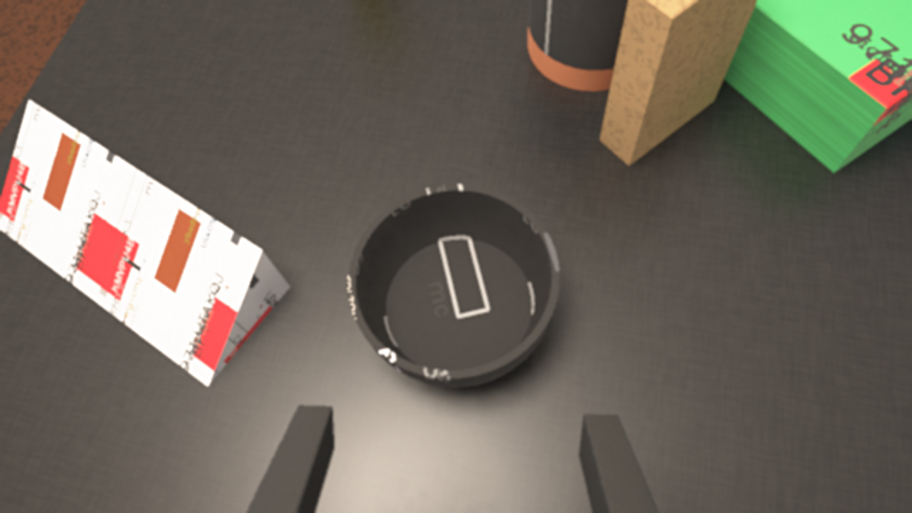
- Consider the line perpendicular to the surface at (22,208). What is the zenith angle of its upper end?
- 34°
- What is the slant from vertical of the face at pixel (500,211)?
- 4°
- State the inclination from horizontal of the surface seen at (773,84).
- 90°
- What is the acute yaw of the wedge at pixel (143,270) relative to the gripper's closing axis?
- 32°
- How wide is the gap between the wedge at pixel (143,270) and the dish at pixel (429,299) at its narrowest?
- 1.5 inches
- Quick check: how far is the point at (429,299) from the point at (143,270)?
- 5.0 inches
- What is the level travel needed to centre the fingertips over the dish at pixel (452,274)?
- 2.8 inches
